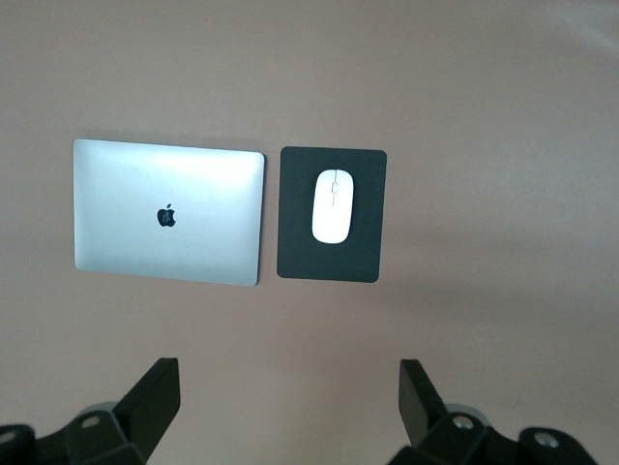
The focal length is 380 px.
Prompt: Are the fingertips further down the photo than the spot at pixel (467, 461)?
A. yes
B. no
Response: B. no

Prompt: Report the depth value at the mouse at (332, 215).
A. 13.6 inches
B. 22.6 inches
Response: B. 22.6 inches

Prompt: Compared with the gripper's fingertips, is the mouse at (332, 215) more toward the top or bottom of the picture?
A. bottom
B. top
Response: B. top

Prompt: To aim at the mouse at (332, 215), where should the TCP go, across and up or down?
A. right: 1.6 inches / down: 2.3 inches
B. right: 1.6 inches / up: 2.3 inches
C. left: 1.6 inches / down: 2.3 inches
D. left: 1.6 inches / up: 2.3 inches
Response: B. right: 1.6 inches / up: 2.3 inches

